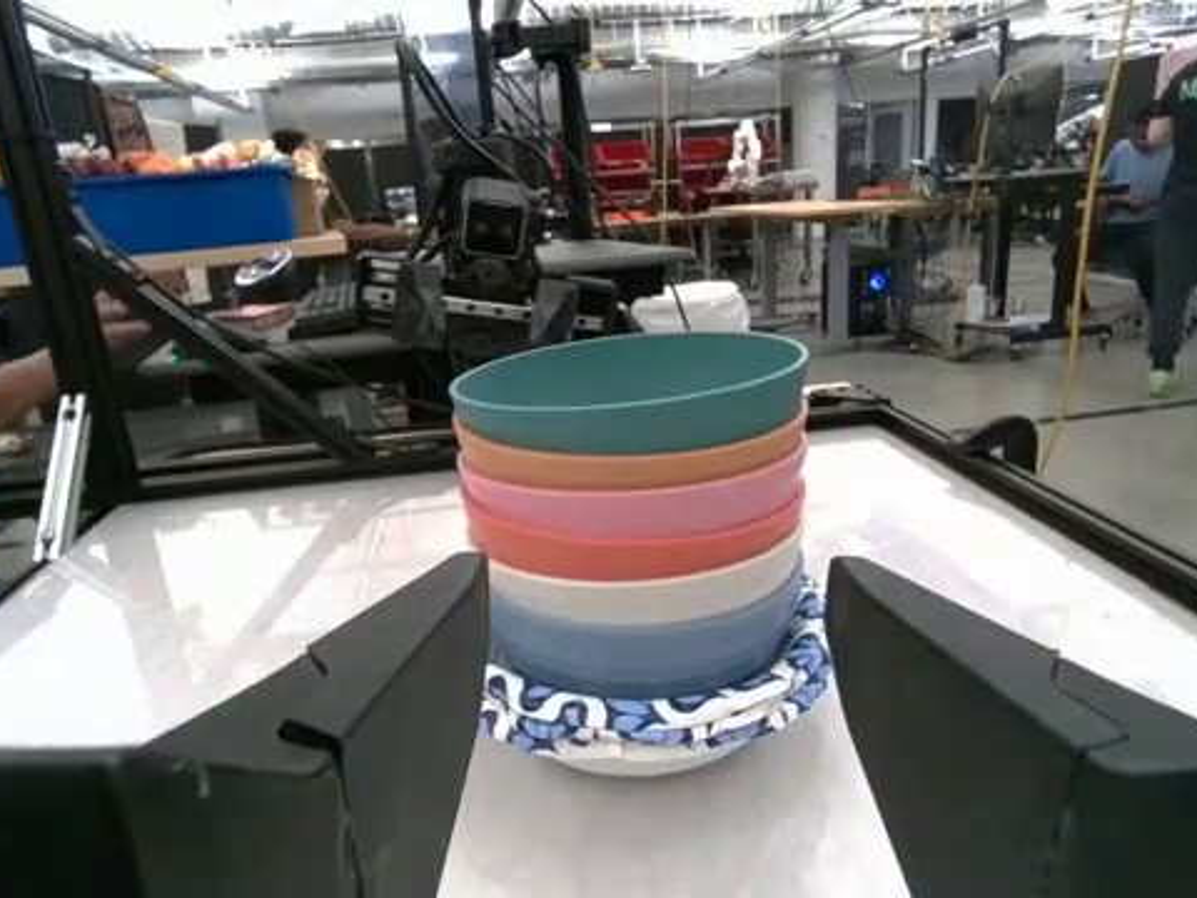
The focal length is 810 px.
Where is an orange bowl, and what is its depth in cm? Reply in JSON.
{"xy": [512, 465], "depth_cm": 28.8}
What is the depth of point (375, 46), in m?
4.078
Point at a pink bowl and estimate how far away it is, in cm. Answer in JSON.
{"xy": [706, 507], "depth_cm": 28.3}
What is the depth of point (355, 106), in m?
4.162
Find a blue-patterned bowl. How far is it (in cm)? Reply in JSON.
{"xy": [617, 737], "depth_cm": 30.1}
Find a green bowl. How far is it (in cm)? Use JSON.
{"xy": [629, 407], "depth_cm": 26.6}
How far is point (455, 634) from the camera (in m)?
0.087
